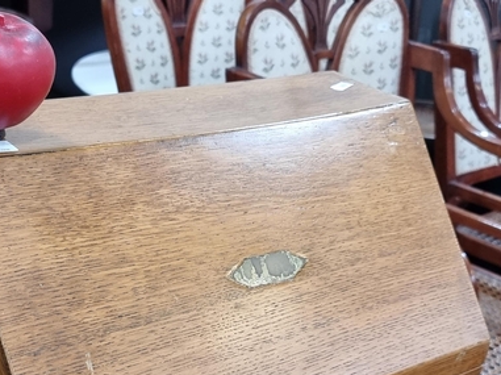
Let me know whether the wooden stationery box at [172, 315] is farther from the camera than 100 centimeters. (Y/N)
N
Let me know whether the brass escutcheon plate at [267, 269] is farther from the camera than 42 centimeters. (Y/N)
Y
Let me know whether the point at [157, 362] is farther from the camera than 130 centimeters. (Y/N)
N
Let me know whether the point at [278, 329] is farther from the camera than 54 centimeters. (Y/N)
Y
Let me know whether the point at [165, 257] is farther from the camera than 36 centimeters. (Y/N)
Y
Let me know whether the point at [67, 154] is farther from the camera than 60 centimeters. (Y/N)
Y
